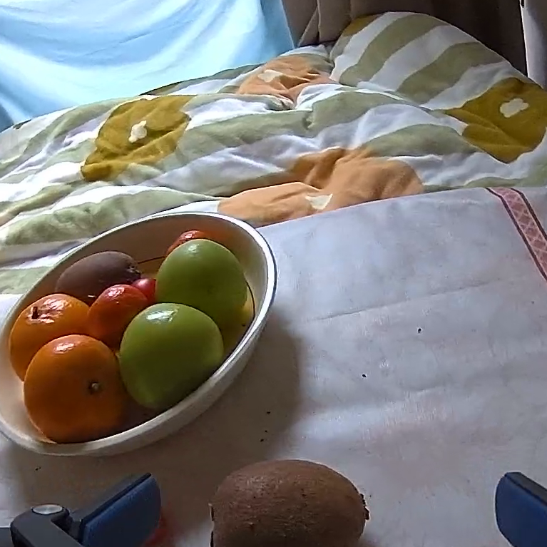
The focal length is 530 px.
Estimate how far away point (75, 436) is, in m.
0.247
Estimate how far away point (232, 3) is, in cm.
124.3
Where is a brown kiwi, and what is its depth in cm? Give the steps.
Position in the image: (286, 519)
Edge pixels: (214, 523), (367, 517)
Size in the image = √((367 - 214)² + (523 - 517)²) = 153 px
Actual size ≈ 6.0 cm
Distance = focal length · actual size / size in the image = 530 · 6.0 / 153 = 20.8 cm
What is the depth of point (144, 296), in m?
0.306
